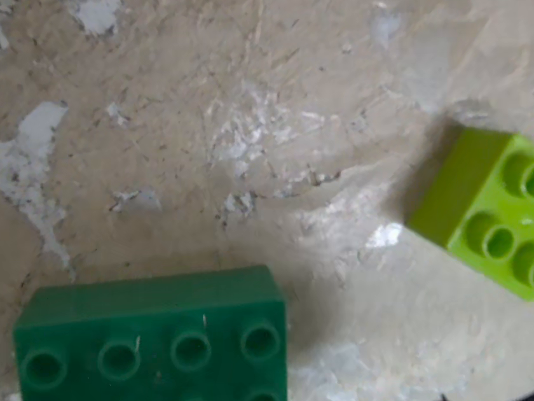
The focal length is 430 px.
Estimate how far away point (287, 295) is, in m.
0.125
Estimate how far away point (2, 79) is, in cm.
10.3
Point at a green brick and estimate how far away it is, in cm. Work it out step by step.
Pixel: (142, 358)
Edge pixels: (19, 375), (285, 336)
Span in pixels = sqrt((285 - 19)^2 + (375 - 336)^2) = 269 px
True span ≈ 6.0 cm
Distance from the camera = focal length * true span / span in pixels = 430 * 6.0 / 269 = 9.6 cm
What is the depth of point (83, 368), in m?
0.098
